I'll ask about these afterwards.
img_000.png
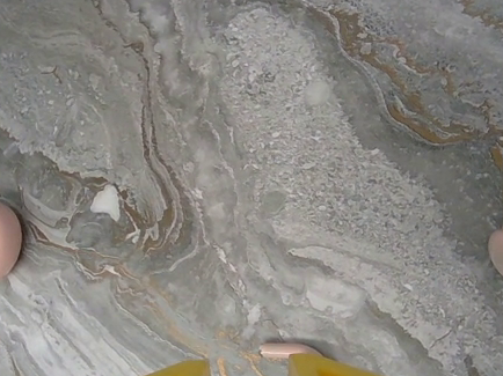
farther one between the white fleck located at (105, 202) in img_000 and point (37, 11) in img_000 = point (37, 11) in img_000
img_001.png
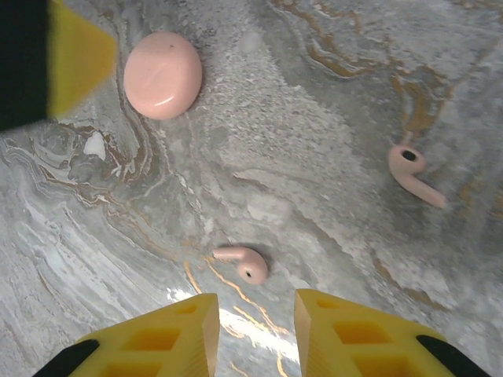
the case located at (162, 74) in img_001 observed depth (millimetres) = 166
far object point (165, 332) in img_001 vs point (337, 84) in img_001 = point (337, 84) in img_001
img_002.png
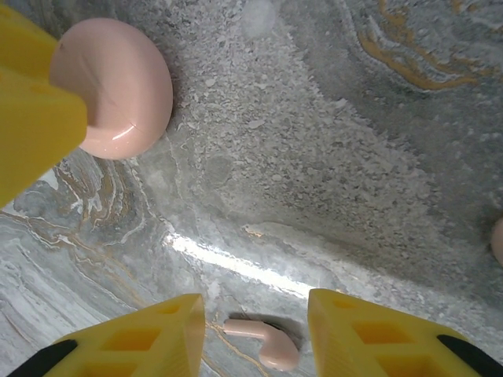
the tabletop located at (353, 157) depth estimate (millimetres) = 101
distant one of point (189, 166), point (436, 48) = point (189, 166)
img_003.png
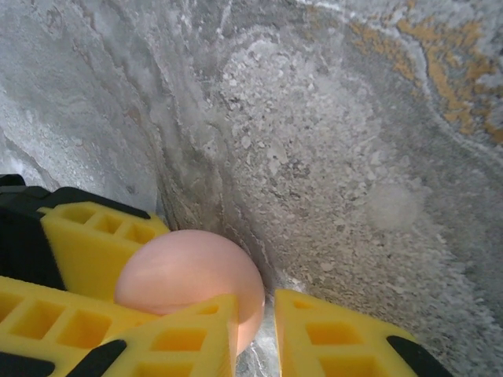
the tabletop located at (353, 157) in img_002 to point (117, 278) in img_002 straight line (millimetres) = 123
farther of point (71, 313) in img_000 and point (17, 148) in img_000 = point (17, 148) in img_000
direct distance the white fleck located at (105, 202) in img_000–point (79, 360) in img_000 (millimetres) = 86
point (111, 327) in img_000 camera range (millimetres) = 232
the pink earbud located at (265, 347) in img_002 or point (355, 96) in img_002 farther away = pink earbud located at (265, 347) in img_002
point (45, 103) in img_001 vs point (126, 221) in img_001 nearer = point (45, 103) in img_001
